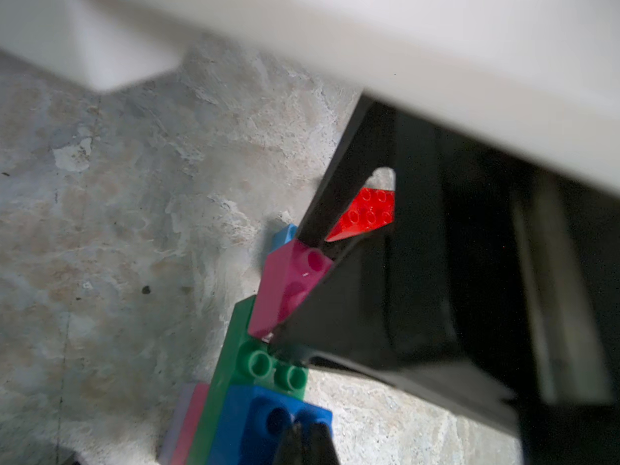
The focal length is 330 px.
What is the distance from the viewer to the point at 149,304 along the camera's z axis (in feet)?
0.524

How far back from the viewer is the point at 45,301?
138mm

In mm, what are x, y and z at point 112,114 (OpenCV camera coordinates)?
(-106, -59, 179)

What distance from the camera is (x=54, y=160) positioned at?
157 millimetres

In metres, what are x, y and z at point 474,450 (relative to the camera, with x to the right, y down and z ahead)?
(0.127, 0.158, 0.254)

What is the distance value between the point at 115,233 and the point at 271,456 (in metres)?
0.123

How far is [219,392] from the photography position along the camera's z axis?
0.114 metres

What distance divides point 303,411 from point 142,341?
0.090 m

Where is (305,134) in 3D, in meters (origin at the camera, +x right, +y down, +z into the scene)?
(-0.004, -0.067, 0.253)

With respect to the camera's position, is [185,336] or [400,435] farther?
[400,435]

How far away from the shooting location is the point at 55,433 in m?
0.126

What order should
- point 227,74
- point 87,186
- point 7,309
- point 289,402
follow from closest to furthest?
point 289,402 < point 7,309 < point 87,186 < point 227,74

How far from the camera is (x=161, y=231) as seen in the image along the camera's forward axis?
17.4 cm

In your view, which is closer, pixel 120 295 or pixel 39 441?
pixel 39 441

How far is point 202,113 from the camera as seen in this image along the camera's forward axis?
21.0 cm

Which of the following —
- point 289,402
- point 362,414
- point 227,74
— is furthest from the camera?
point 227,74

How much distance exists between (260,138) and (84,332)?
148 mm

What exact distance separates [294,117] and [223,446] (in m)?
0.209

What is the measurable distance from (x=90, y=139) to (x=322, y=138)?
6.06 inches

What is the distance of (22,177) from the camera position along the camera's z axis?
148 mm

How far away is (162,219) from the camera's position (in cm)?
17.6

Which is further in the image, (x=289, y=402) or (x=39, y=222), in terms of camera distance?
(x=39, y=222)

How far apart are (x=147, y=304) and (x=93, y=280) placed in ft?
0.083
